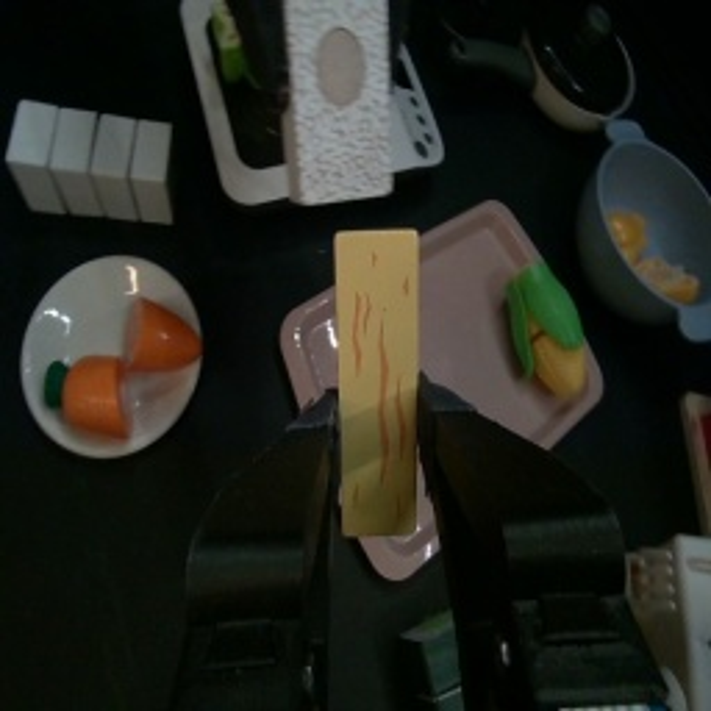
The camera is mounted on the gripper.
(1) Width across the yellow wooden slab, please. Answer in centimeters.
Solution: 2.3
(2) Between the dark pan and the egg block, which is further from where the shot was taken?
Solution: dark pan
(3) real length of the carrot? Answer in centimeters.
Solution: 4.6
(4) distance camera the white plate
Answer in centimeters.
Solution: 28.5
(5) Now determine: the pink tray or the carrot, which is farther from the camera?
Solution: pink tray
(6) How far back from the lens is the yellow wooden slab? Answer in centimeters.
Solution: 12.8
